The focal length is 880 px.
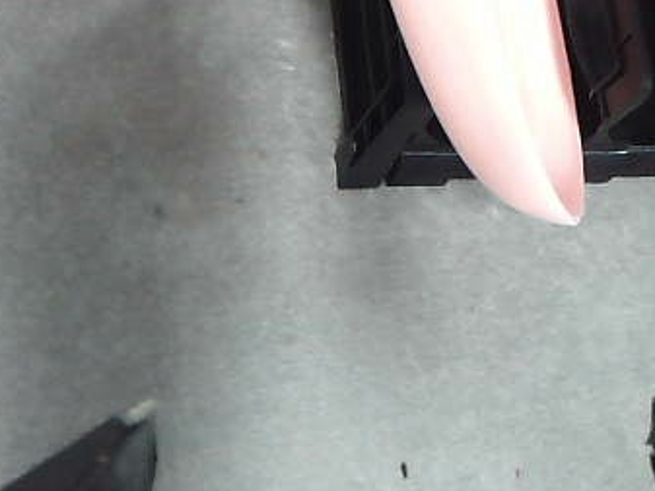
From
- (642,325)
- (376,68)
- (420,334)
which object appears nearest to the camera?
(376,68)

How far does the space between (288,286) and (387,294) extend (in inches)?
1.45

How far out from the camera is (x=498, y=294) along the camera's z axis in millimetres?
334

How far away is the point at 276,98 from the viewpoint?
0.334m

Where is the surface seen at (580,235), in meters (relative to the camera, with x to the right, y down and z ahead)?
(0.102, -0.004, 0.350)

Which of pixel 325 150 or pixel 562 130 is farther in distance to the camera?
pixel 325 150

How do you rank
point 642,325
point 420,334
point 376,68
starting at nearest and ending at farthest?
point 376,68
point 420,334
point 642,325

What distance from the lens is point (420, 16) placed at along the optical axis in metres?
0.203

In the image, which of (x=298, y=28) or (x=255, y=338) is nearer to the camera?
(x=255, y=338)

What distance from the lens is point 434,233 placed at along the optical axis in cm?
33.5

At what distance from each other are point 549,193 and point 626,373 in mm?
134

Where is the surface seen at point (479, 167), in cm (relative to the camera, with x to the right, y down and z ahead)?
(4.0, -2.1, 23.0)

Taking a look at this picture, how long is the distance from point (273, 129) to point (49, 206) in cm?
8.2

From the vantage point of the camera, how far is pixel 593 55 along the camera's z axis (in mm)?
329

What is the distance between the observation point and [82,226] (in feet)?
0.999

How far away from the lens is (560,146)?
29.3 centimetres

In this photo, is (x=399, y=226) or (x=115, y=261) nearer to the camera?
(x=115, y=261)

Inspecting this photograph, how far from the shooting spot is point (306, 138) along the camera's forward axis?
333 mm

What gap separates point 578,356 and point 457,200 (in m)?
0.076

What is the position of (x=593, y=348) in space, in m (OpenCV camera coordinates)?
(0.103, 0.040, 0.337)

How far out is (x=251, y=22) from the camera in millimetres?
340

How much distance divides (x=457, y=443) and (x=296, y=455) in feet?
0.191

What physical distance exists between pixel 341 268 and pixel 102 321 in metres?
0.083
